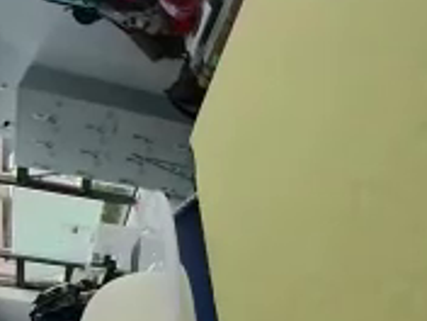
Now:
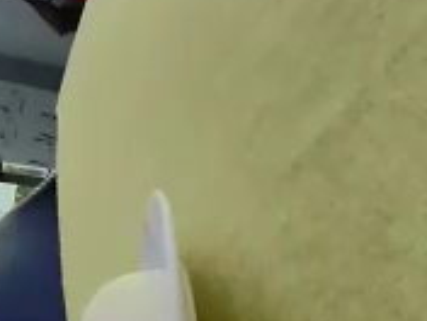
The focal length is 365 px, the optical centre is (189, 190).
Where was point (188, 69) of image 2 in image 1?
[381, 133]
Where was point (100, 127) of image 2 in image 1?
[266, 166]
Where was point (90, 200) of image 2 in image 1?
[256, 228]
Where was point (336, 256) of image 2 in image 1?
out of view
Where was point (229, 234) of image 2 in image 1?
out of view
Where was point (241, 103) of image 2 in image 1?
out of view
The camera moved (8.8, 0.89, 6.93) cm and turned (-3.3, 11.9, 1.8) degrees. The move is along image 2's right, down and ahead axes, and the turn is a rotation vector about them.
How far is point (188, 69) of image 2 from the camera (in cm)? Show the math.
Same point in image 1: (381, 133)
Lens distortion: too large to triangulate
Estimated depth ~ 20.9 cm
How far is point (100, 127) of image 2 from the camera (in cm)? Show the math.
Same point in image 1: (266, 166)
Lens distortion: small
Without the rotation = (266, 166) rotated by (3.3, -11.9, -1.8) degrees = (188, 144)
Shift in x = 188 - 100 = 88 px
Pixels from centre = 188 - 189 = -1 px
Depth = (focal length * move right - pixels from centre * move ahead) / shift = (365 * 8.8 - (-1) * 6.93) / 88 = (3212 - (-6.93)) / 88 = 3218.93 / 88 = 36.6 cm
